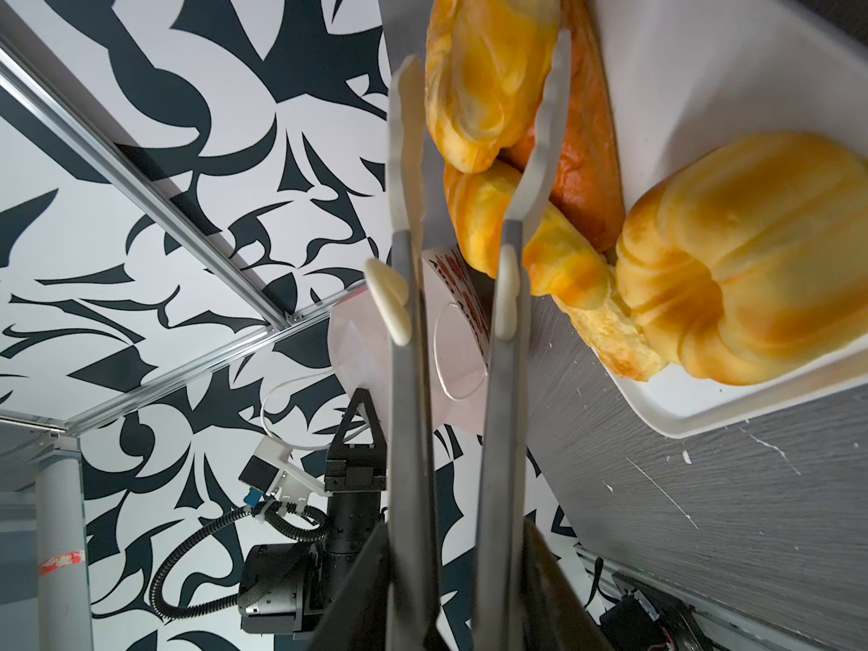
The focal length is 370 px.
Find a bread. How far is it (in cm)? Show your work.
Location: (765, 247)
Edges: (711, 153), (814, 358)
Apparent size = √((814 - 711)² + (358 - 153)²) = 229 px
True size ≈ 7.5 cm
Distance = focal length × true size / apparent size = 370 × 7.5 / 229 = 12.1 cm
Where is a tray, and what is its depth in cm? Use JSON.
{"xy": [718, 69], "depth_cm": 14.2}
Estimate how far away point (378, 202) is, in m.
0.790
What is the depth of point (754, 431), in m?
0.203
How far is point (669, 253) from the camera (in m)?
0.150
